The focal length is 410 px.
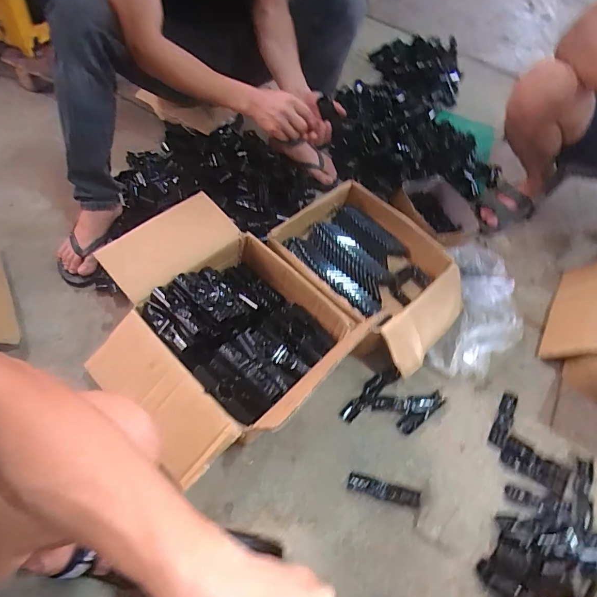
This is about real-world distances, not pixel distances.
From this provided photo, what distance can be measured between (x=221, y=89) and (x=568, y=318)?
93.0 centimetres

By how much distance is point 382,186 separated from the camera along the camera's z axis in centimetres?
110.1

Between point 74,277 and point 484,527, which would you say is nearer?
point 484,527

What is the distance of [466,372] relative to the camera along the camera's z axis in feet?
2.905

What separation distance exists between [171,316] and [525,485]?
747 millimetres

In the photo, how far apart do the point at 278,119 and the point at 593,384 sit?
2.839 feet

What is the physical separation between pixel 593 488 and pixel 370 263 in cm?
62.5

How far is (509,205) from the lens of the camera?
3.858 feet

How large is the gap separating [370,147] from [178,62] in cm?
60.1

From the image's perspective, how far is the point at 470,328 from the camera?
0.931 meters

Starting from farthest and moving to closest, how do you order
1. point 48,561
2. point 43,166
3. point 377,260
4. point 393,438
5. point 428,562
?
1. point 43,166
2. point 377,260
3. point 393,438
4. point 428,562
5. point 48,561

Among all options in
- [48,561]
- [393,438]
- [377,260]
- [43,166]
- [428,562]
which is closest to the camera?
[48,561]

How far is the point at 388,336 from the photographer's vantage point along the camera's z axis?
2.672ft

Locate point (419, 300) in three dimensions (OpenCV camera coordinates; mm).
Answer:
(245, 3, 836)

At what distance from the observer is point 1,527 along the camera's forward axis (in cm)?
35.9

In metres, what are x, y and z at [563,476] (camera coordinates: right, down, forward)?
(0.520, 0.350, 0.827)

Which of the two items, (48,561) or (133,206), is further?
(133,206)

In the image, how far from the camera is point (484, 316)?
952 millimetres

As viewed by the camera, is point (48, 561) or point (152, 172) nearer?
point (48, 561)

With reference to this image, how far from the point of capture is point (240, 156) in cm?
109.5

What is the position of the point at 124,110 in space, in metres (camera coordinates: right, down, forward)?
(-0.531, -0.574, 1.223)

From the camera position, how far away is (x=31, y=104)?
3.937ft

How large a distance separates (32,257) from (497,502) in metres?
1.092
